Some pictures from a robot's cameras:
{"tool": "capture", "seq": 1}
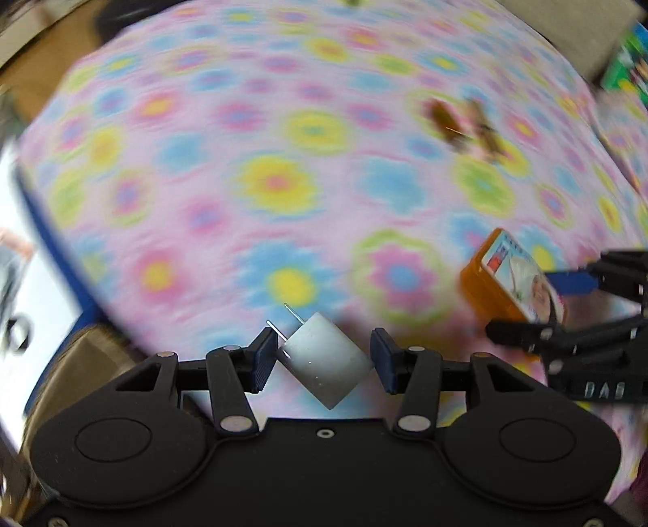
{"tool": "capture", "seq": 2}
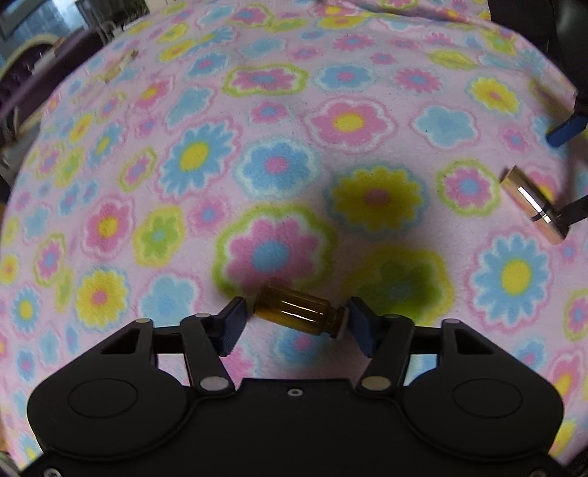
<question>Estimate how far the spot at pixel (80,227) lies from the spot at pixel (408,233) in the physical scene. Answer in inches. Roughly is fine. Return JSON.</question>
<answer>{"value_in": 12}</answer>
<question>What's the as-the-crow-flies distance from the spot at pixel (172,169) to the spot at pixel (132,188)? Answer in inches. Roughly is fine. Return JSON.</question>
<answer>{"value_in": 2}</answer>
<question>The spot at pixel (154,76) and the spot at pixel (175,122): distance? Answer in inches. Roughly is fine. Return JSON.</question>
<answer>{"value_in": 5}</answer>
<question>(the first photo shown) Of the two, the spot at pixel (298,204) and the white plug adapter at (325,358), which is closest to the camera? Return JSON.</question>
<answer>{"value": "white plug adapter at (325,358)"}</answer>
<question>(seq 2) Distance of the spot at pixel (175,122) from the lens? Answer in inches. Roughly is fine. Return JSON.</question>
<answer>{"value_in": 9}</answer>
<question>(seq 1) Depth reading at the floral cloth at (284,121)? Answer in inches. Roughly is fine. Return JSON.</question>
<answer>{"value_in": 10}</answer>
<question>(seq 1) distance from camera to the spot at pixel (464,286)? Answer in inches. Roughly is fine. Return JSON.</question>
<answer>{"value_in": 8}</answer>
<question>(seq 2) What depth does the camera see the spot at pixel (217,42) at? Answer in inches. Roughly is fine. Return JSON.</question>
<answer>{"value_in": 10}</answer>
